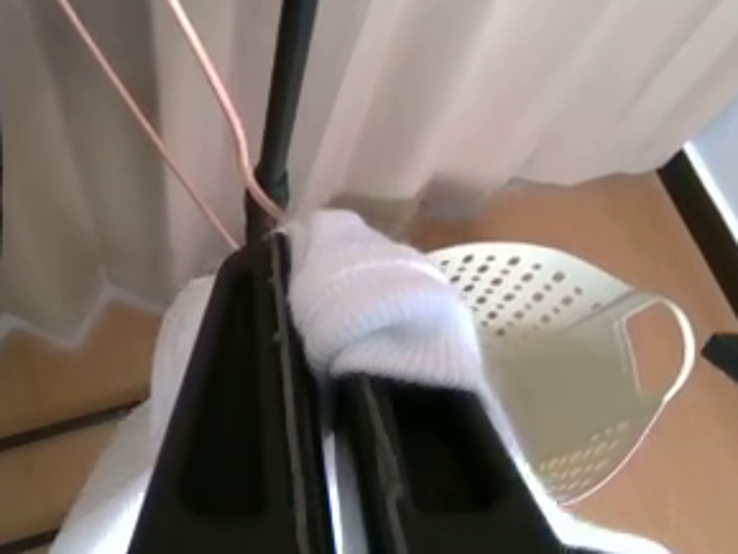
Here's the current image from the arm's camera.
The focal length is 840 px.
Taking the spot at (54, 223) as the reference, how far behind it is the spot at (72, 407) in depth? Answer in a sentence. How much farther the spot at (72, 407) is than the spot at (54, 223) from the camera: 0.23 meters.
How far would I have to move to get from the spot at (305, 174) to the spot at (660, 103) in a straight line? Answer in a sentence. The straight-line distance between the spot at (305, 174) and the spot at (660, 103) is 0.64 meters.
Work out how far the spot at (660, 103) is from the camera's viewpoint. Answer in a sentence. The range from the camera to the spot at (660, 103) is 1.46 meters.
